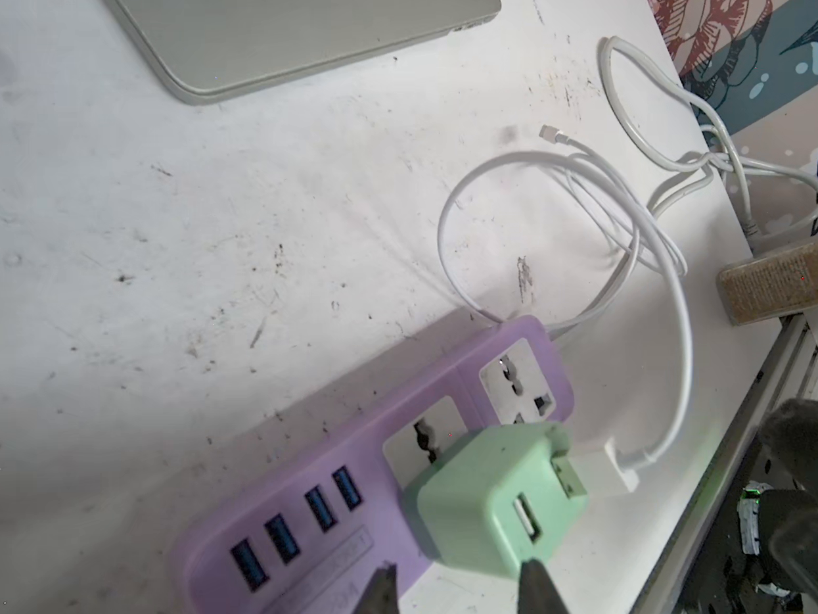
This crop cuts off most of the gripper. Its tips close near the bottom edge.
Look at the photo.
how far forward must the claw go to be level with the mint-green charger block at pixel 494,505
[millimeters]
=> Approximately 20 mm.
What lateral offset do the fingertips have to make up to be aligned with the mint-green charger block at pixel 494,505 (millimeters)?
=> Right 10 mm.
